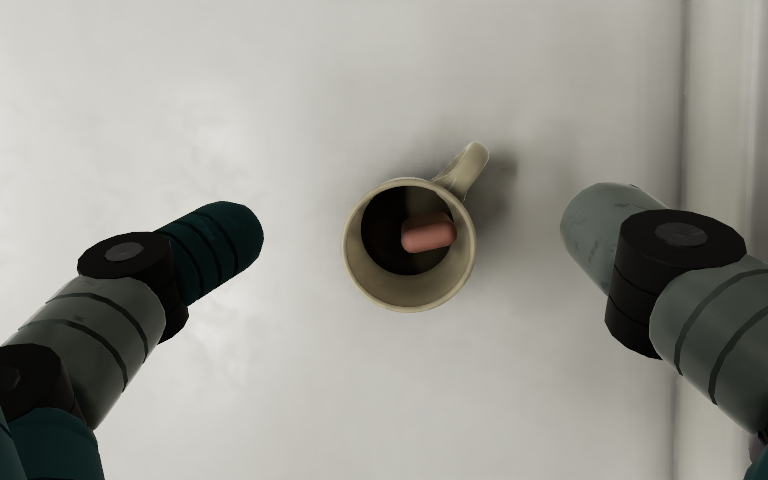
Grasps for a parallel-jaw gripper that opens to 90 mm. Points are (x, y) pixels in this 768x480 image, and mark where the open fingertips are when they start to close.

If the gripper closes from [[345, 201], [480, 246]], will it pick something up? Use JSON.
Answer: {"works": true}

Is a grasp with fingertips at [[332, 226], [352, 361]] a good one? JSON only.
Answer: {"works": false, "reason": "slips"}

